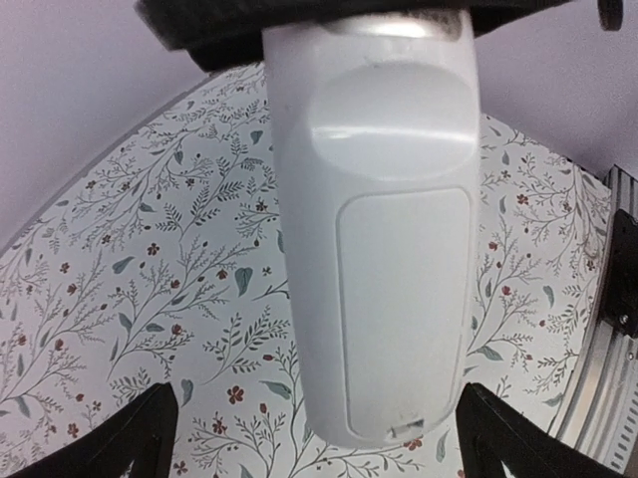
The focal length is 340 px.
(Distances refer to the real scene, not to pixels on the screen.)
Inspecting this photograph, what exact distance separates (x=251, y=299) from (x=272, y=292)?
0.075 ft

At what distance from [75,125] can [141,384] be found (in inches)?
16.51

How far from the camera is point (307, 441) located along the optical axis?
0.863ft

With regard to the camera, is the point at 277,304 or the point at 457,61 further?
the point at 277,304

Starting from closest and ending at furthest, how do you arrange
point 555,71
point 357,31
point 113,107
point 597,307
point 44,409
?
point 357,31, point 44,409, point 597,307, point 555,71, point 113,107

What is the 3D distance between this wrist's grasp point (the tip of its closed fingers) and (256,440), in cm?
22.4

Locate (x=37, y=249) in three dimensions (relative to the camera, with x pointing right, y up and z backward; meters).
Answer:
(-0.414, -0.023, -0.388)

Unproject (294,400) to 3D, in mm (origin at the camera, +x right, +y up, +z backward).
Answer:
(-20, -152, -285)

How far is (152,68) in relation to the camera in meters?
0.50

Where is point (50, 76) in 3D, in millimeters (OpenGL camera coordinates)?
(-395, 235, -360)

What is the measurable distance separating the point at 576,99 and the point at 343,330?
59.8cm

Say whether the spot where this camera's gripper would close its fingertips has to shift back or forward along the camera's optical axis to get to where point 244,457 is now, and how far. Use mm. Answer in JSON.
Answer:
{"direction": "forward", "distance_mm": 163}

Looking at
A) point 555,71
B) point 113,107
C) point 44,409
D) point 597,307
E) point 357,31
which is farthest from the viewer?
point 113,107

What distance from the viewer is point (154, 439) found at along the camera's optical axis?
0.08 metres

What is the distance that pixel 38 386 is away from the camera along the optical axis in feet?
0.92

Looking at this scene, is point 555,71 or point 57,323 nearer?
point 57,323

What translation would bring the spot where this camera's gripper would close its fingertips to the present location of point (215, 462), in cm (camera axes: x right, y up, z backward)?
(-9.1, -15.5, -16.0)

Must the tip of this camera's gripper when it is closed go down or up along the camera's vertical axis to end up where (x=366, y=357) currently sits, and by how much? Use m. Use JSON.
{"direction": "up", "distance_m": 0.028}

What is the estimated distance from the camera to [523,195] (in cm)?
40.1

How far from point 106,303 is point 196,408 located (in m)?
0.17

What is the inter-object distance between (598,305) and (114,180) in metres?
0.68

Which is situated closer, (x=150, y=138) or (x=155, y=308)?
(x=155, y=308)

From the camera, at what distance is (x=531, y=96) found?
0.47 m

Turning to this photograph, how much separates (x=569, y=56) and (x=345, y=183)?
57.2 cm

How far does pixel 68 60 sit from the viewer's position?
37.2cm

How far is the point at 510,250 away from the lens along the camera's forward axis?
358mm

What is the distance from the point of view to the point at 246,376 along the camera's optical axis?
298 millimetres
